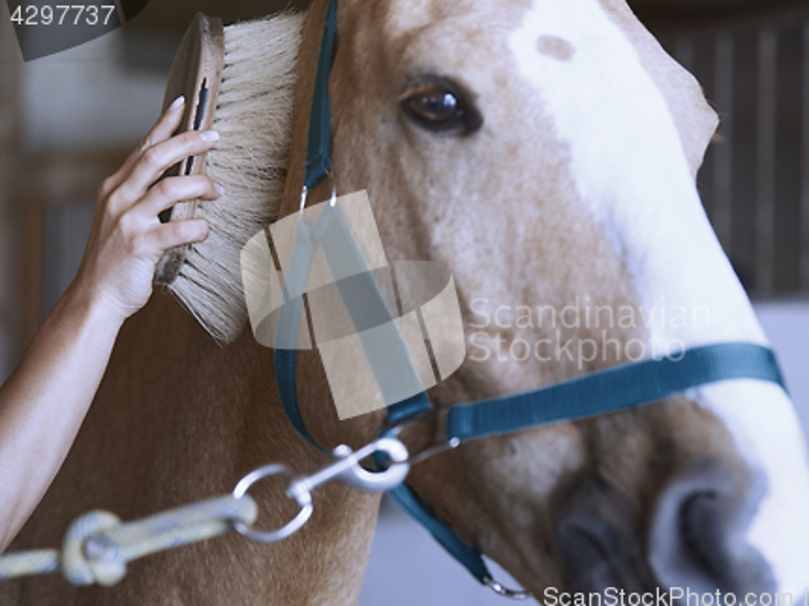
- Check whether the width of the metal halter ring at (293, 494) is under 3 cm. Write 1 for yes and 0 for no.
= 0
- Find the depth of the grooming brush at (241, 156). Measure in centimetres. Digits only.
= 71.9
- Please tell me how long the grooming brush at (241, 156) is. Measure in centimetres. Digits only.
= 20.9
- check: width of the grooming brush at (241, 156) < 5 cm? Write 1 for yes and 0 for no.
= 0
